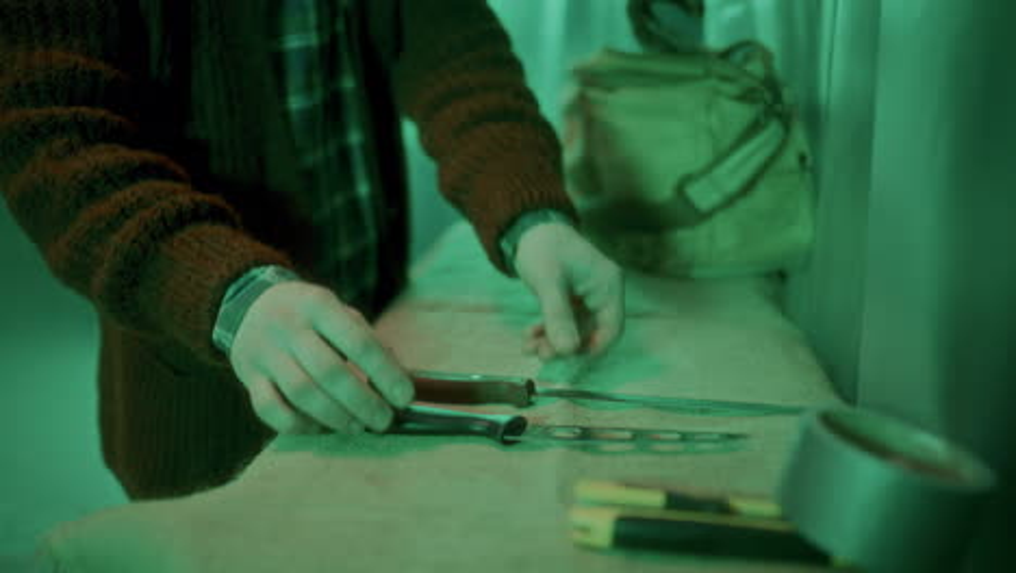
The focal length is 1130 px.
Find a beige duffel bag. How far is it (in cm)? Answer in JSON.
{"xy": [689, 161], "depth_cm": 120.3}
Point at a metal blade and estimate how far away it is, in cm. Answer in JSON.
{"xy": [680, 402], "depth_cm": 81.4}
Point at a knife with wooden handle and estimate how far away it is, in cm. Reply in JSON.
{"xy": [537, 393], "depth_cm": 82.8}
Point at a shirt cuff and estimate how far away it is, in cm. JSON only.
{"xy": [244, 300], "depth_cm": 77.2}
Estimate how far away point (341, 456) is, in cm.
74.9
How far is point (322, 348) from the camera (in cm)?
73.8
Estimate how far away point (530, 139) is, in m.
1.04
